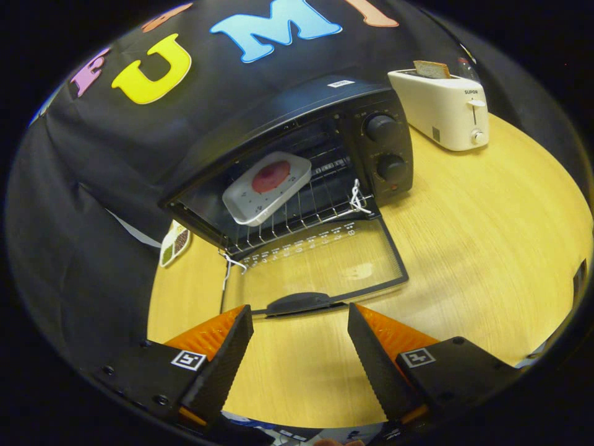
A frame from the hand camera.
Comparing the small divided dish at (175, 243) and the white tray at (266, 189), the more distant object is the small divided dish.
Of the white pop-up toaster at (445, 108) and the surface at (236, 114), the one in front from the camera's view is the white pop-up toaster at (445, 108).
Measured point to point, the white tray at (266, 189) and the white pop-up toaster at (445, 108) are 349 millimeters apart.
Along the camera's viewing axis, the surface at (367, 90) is 146 millimeters out.
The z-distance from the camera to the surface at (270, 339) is 229 millimeters.
